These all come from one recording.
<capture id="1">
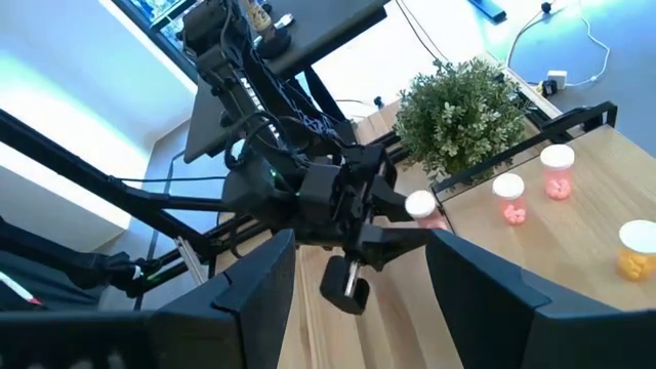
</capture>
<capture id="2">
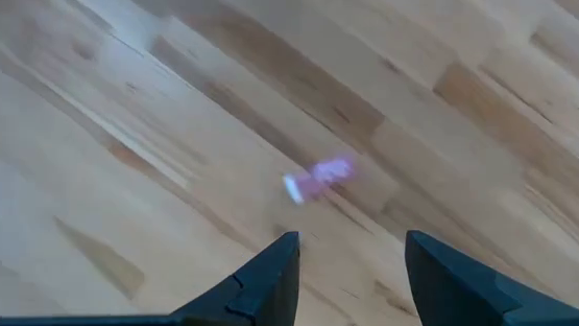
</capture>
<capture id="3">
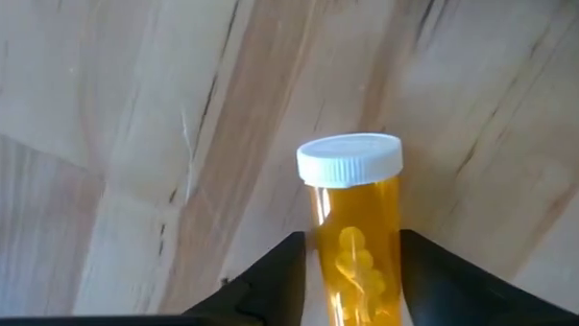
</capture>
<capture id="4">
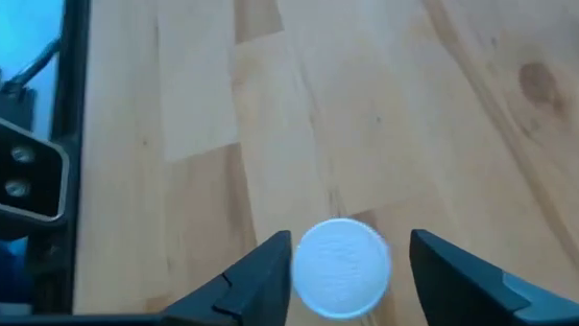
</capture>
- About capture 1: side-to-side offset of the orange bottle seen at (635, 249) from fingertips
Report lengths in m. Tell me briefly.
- 0.206 m right or so.
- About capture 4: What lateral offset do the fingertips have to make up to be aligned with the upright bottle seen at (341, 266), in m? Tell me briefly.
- 0.006 m left.
